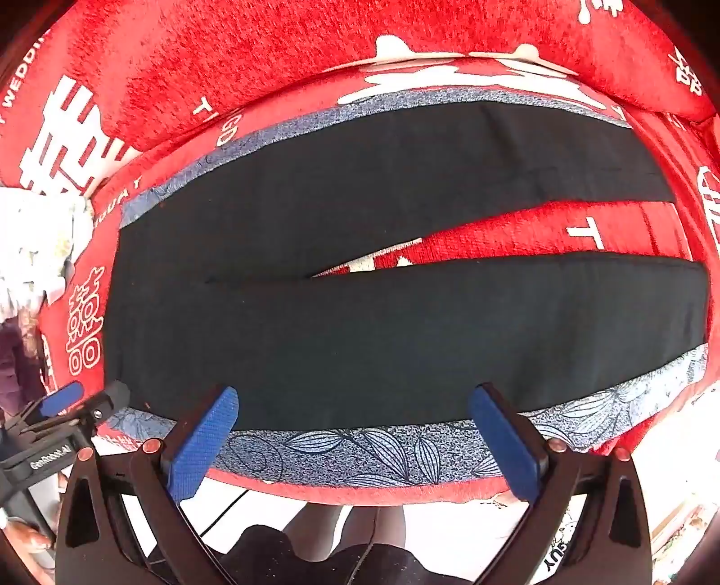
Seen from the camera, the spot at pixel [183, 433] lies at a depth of 7.2 cm.
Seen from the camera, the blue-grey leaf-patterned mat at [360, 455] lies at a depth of 19.2 cm.
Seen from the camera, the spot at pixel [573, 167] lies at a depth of 17.4 cm.
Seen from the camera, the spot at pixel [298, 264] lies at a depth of 21.9 cm.
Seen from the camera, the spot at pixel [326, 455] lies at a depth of 19.8 cm.
